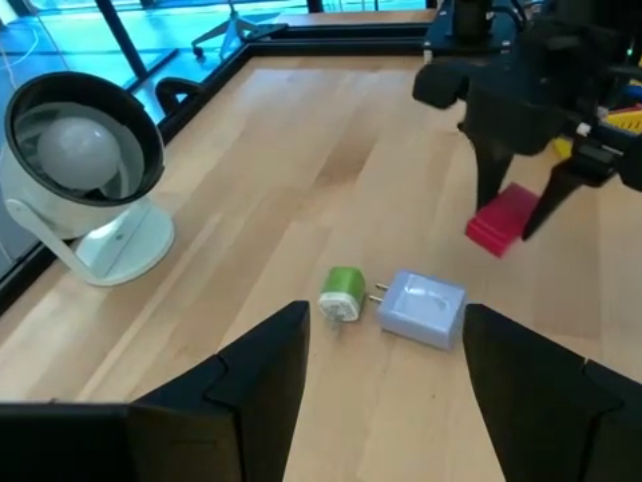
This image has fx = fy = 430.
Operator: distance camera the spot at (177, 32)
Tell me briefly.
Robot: About 3398 mm.
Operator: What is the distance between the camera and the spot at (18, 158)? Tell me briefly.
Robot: Approximately 308 mm.
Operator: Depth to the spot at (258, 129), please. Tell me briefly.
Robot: I'd say 584 mm.
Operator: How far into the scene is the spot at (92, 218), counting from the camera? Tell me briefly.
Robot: Roughly 361 mm.
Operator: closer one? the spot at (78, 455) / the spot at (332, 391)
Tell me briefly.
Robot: The spot at (78, 455).
